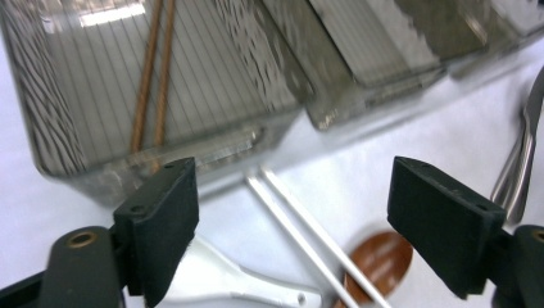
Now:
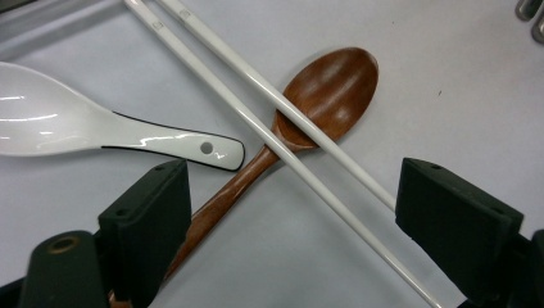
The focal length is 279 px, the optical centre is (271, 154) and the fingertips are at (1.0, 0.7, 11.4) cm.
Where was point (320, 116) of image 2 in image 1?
[375, 280]
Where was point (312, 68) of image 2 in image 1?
[371, 244]
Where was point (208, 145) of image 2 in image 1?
[302, 296]
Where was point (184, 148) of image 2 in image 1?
[286, 299]
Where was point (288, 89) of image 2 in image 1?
[352, 254]
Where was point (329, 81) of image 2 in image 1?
[382, 256]
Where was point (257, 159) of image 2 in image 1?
out of view
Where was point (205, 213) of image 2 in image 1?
out of view
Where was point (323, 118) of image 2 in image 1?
[378, 282]
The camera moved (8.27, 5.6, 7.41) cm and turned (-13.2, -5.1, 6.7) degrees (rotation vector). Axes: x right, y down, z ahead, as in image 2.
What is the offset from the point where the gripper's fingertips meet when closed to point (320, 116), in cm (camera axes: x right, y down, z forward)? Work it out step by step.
Match in image 1: (375, 280)
Lens distortion: small
With the camera's turn undone = (375, 280) rotated by (13.2, 5.1, -6.7) degrees = (406, 199)
Parallax in x = 406 - 320 = 86 px
Pixels from centre = 406 - 271 = 135 px
Depth = (focal length × move right - pixels from centre × move ahead) / parallax = (279 × 8.27 - 135 × 7.41) / 86 = (2307.33 - 1000.35) / 86 = 1306.98 / 86 = 15.2 cm
Right of the camera = (x - centre x) × depth / focal length = (320 - 271) × 15.2 / 279 = 2.7 cm
Down from the camera = (y - centre y) × depth / focal length = (116 - 154) × 15.2 / 279 = -2.1 cm
Offset = (right, down, depth) - fingertips = (2.7, -2.1, 15.2) - (1.0, 0.7, 11.4) = (1.7, -2.8, 3.8) cm
Between the fingers? no
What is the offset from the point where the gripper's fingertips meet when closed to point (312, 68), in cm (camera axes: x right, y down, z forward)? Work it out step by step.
Match in image 1: (371, 244)
Lens distortion: small
With the camera's turn undone = (371, 244) rotated by (13.2, 5.1, -6.7) degrees = (401, 166)
Parallax in y = 166 - 68 = 98 px
Pixels from centre = 166 - 154 = 12 px
Depth = (focal length × move down - pixels from centre × move ahead) / parallax = (279 × 5.6 - 12 × 7.41) / 98 = (1562.4 - 88.92) / 98 = 1473.48 / 98 = 15.0 cm
Right of the camera = (x - centre x) × depth / focal length = (312 - 271) × 15.0 / 279 = 2.2 cm
Down from the camera = (y - centre y) × depth / focal length = (68 - 154) × 15.0 / 279 = -4.6 cm
Offset = (right, down, depth) - fingertips = (2.2, -4.6, 15.0) - (1.0, 0.7, 11.4) = (1.2, -5.3, 3.6) cm
Between the fingers? no
